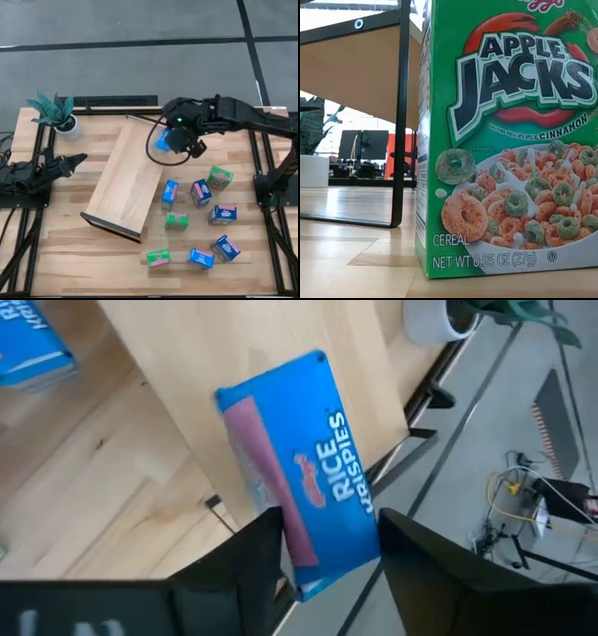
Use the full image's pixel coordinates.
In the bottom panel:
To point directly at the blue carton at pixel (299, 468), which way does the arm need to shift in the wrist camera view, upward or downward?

Up

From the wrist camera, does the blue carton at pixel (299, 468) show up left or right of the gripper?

Left

